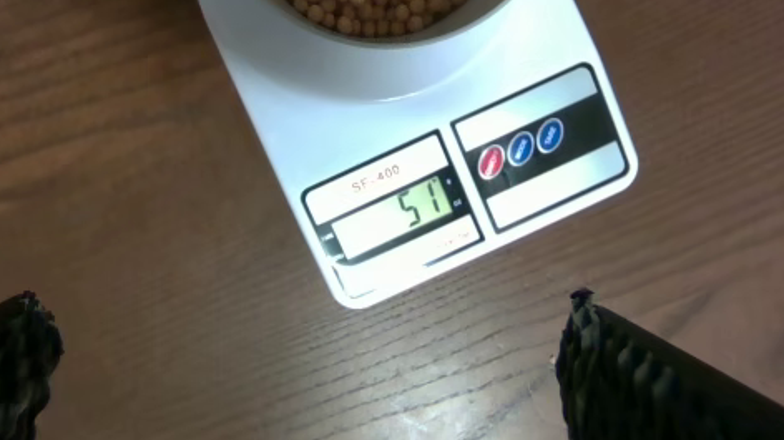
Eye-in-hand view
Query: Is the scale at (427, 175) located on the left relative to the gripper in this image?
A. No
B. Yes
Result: A
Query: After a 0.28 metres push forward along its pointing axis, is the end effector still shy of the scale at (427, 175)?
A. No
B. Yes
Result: A
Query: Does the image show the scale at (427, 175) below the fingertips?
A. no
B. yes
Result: A
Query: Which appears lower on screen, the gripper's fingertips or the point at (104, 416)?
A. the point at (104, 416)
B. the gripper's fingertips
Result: A
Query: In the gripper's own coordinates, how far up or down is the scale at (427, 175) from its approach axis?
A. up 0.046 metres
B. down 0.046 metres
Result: B
